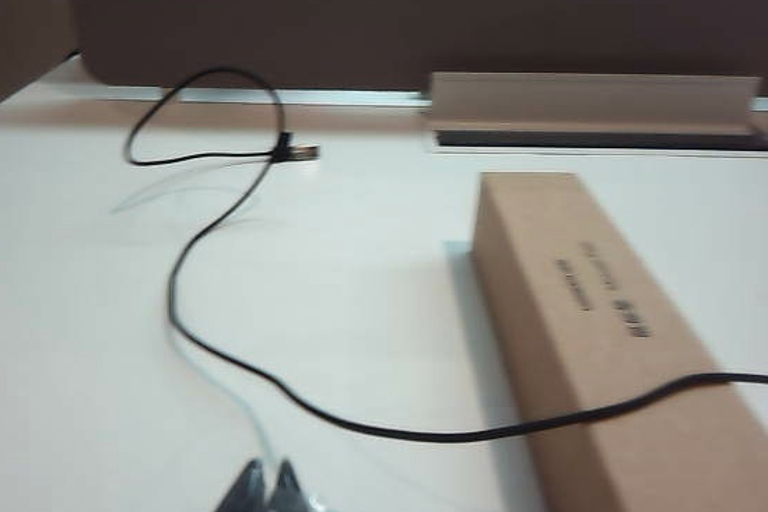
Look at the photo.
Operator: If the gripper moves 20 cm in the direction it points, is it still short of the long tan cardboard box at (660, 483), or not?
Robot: No.
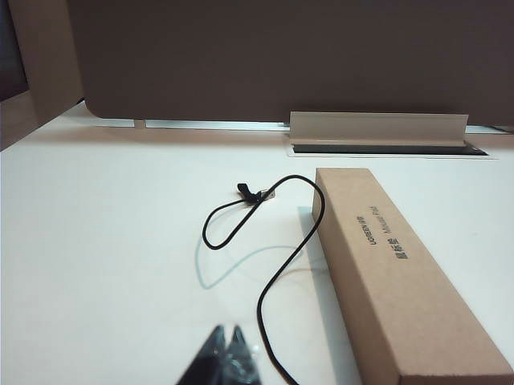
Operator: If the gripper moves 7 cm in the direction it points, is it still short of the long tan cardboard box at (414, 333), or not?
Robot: Yes.
